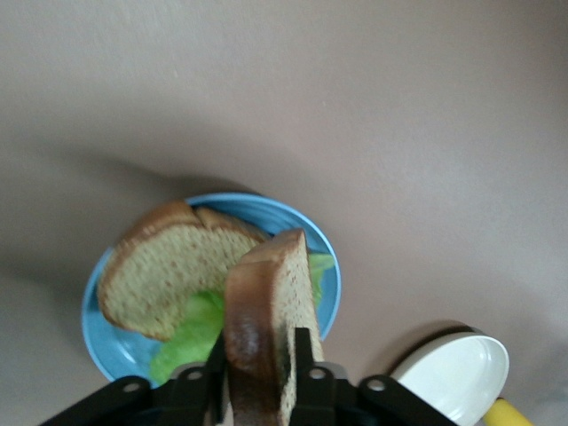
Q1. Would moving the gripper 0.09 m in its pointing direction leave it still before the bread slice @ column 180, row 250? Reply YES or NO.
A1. NO

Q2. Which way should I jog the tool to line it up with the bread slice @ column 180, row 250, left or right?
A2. Left

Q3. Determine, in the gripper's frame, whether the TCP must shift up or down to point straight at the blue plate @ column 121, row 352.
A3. Down

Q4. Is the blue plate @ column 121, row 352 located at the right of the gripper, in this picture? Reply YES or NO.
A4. NO

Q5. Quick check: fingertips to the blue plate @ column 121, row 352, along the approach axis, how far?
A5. 4 in

